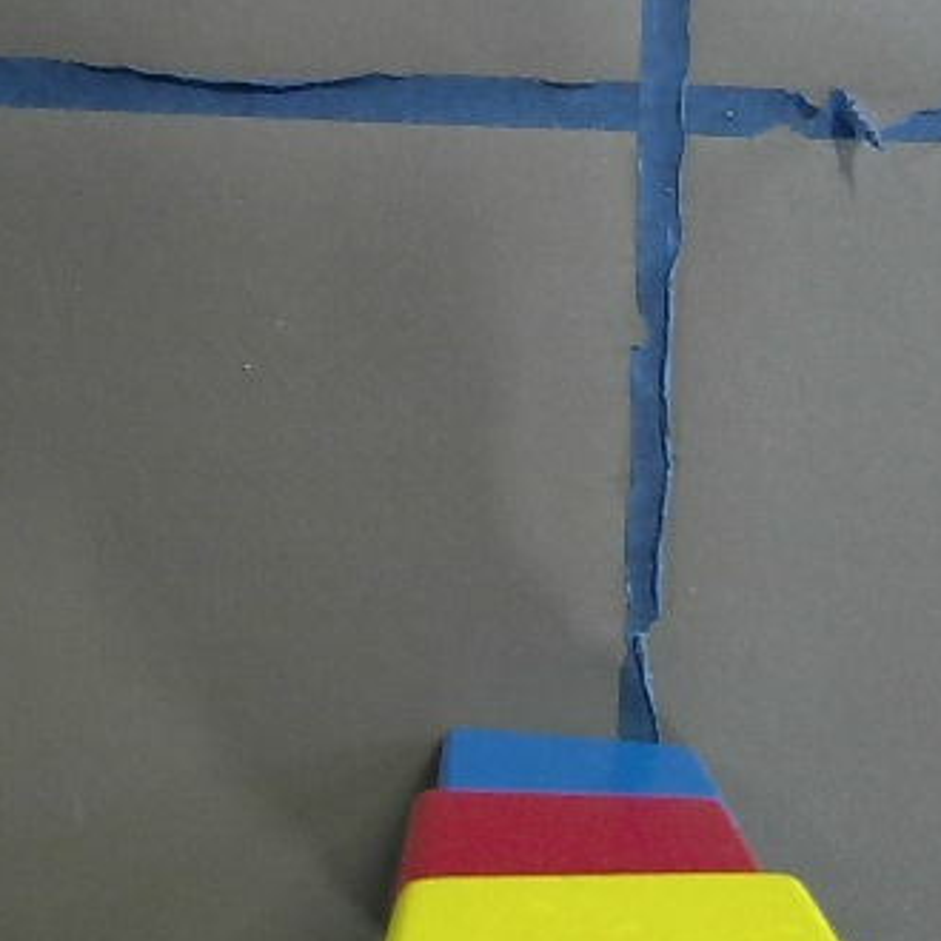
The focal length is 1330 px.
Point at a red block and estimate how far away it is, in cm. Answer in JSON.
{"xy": [463, 831], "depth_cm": 19.9}
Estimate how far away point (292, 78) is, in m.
0.27
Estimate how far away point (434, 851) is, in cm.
19.2
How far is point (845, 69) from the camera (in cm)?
27.0
